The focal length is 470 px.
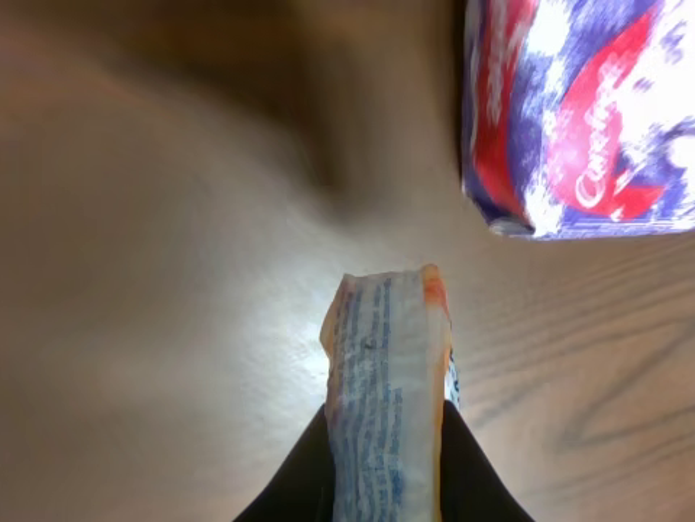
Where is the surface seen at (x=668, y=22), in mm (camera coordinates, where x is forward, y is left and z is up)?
(122, -89, 66)

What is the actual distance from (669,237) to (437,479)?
0.706 ft

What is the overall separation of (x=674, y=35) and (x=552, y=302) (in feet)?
0.41

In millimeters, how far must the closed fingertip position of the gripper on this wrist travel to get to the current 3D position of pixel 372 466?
23

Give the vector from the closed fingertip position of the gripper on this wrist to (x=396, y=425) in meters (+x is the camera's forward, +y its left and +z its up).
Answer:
(-0.019, -0.002, 0.007)

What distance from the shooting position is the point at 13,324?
18.4 cm

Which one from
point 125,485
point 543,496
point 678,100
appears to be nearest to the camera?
point 678,100

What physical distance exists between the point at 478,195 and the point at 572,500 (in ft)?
0.70

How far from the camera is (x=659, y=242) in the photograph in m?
0.22

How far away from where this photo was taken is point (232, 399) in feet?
0.69

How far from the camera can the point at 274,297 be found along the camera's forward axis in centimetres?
19.6

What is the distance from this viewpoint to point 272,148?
176mm

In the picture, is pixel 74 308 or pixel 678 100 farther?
pixel 74 308

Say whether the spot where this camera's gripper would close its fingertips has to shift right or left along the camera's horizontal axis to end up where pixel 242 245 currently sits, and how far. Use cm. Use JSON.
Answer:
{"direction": "left", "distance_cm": 4.7}

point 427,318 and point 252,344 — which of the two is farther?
point 252,344

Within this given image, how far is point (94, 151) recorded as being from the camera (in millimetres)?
168

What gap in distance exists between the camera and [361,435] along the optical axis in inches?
3.02

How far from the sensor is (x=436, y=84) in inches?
6.98

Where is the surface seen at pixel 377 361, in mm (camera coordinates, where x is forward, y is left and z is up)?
(86, -6, -18)

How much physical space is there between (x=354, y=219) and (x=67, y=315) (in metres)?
0.12

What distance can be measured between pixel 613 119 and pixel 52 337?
21.0 cm

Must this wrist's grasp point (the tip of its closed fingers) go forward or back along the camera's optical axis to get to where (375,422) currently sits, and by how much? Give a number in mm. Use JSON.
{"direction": "back", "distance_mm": 17}

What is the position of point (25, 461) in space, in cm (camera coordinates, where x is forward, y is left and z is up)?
(20.4, 13.3, -8.3)

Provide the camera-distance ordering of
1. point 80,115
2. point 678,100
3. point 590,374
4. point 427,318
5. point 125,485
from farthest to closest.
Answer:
point 590,374, point 125,485, point 80,115, point 678,100, point 427,318

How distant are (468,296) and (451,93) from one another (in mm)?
88

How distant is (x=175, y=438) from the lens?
211 mm
